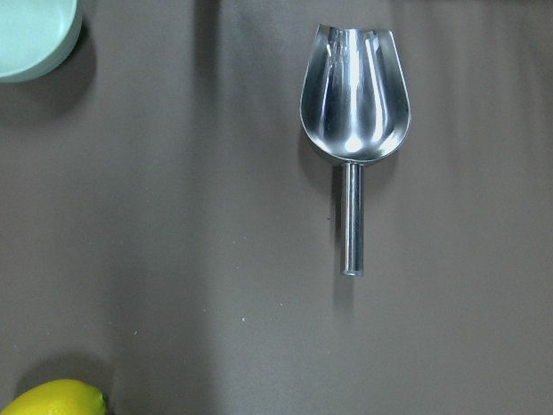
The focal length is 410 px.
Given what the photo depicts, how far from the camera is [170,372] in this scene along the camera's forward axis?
368 millimetres

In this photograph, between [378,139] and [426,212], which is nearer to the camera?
[378,139]

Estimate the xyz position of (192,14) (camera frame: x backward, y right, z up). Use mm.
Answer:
(-395, -80, 185)

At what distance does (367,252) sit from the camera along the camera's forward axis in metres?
0.386

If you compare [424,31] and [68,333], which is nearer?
[68,333]

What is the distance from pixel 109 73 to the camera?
0.386m

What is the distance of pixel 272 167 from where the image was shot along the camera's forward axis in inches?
15.24

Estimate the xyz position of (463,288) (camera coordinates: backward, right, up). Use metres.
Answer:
(-0.387, 0.176, -0.076)

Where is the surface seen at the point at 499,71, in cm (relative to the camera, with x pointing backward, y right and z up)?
(-40.6, 22.0, 13.4)

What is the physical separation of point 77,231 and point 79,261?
0.027 m

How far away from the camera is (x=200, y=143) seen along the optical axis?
0.385 metres

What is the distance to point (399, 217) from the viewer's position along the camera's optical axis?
390mm

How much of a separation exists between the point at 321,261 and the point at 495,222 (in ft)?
0.565

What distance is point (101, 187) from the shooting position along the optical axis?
37.7cm

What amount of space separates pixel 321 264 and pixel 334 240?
2.5cm

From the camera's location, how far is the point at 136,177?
14.95 inches

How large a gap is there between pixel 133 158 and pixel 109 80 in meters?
0.078

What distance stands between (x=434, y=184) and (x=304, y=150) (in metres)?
0.128

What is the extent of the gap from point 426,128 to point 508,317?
194 mm

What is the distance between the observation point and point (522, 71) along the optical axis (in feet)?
1.334

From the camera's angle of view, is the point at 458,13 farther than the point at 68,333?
Yes
